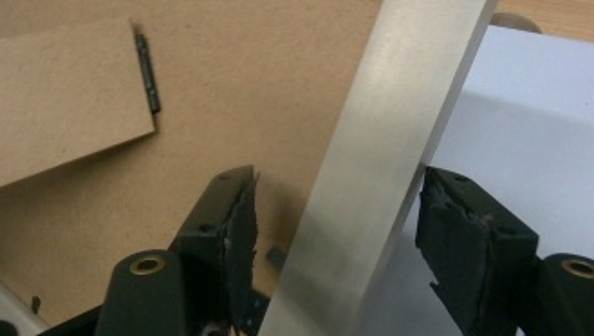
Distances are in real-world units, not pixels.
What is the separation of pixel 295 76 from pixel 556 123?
0.540ft

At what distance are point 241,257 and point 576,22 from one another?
0.290 meters

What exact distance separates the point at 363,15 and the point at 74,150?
0.098 m

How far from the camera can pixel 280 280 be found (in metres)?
0.093

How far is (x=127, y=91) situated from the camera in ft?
0.433

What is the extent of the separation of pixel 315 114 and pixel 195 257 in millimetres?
46

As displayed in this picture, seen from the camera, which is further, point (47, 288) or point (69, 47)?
point (47, 288)

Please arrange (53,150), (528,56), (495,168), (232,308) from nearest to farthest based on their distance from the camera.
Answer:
(232,308) < (53,150) < (495,168) < (528,56)

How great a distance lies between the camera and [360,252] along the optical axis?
0.085m

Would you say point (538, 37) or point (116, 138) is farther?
point (538, 37)

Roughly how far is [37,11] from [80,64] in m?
0.067

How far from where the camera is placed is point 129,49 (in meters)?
0.133

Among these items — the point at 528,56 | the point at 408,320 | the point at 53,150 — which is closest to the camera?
the point at 53,150

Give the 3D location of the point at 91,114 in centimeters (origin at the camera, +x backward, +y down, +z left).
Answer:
(-12.8, -1.7, 6.7)

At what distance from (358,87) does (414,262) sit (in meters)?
0.110

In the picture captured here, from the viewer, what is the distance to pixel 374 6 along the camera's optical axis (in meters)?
0.090

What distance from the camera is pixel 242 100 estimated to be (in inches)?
4.24

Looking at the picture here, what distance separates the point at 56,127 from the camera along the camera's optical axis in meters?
0.125

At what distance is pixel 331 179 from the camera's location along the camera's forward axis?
89mm

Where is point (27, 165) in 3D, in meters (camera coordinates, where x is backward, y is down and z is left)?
(-0.123, -0.001, 0.085)

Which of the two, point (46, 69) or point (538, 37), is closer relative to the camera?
point (46, 69)

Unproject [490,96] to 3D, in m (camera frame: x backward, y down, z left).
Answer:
(-0.214, -0.039, -0.106)

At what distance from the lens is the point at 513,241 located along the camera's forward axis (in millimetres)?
65
